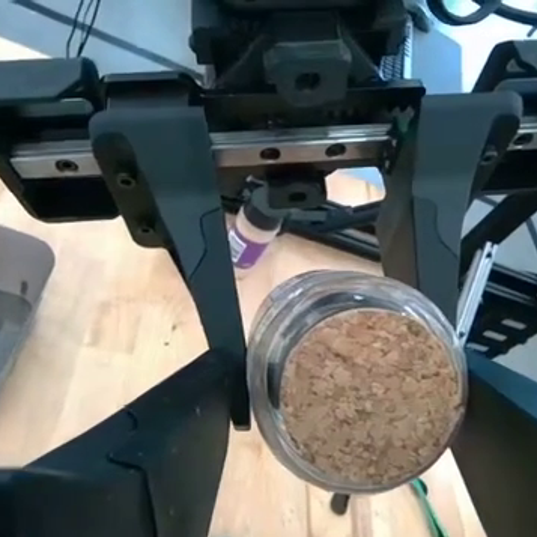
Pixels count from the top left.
Where would the cork stopper be in the camera's coordinate system (x right, y down, z forward)? Give x, y, z in inches. (0.5, 0.8, 3.2)
